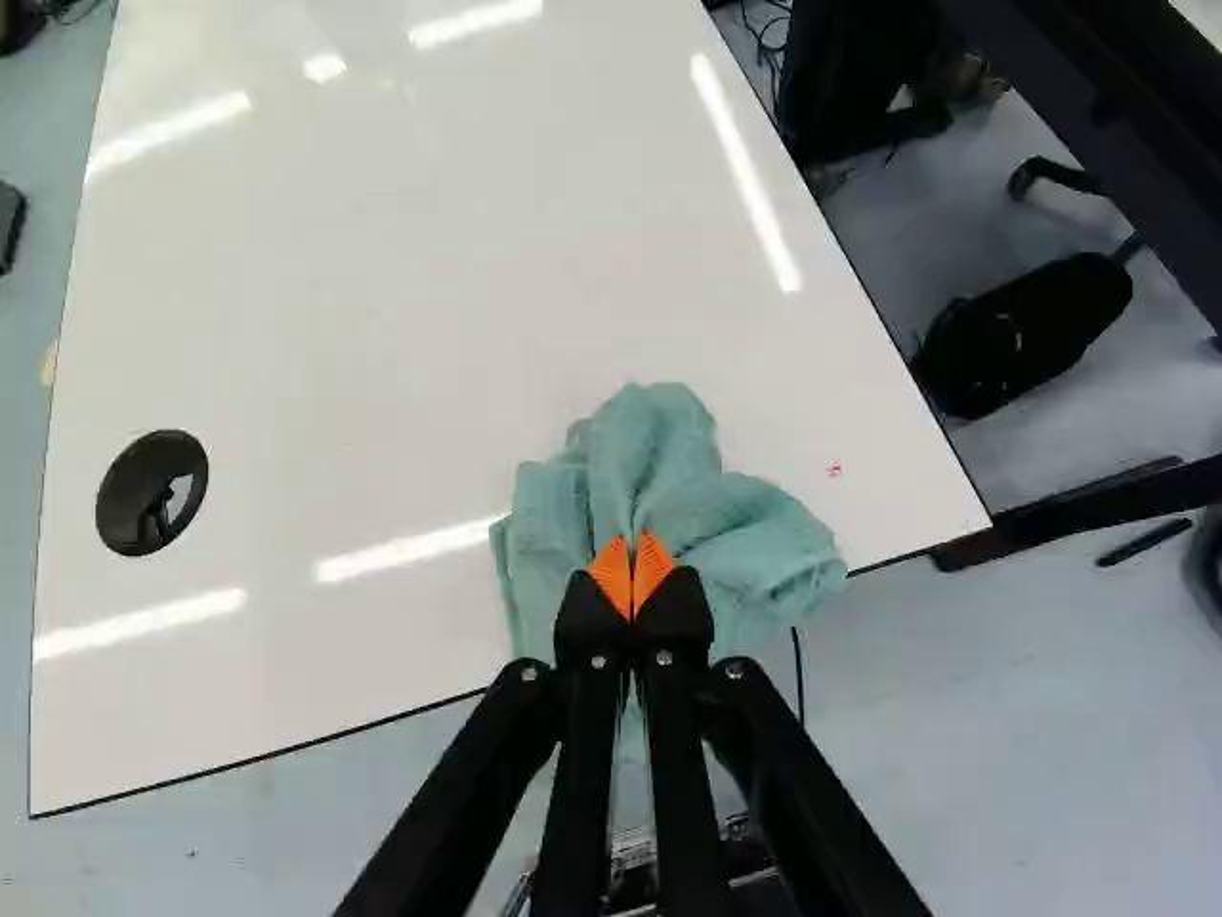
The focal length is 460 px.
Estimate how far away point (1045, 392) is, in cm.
105.8
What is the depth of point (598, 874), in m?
0.081
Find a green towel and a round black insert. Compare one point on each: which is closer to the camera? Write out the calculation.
Green towel: pixel (638, 467), depth ~ 21.2 cm
Round black insert: pixel (149, 495), depth ~ 28.1 cm
Depths: 21.2 < 28.1
Answer: green towel
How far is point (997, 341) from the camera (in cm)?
86.2
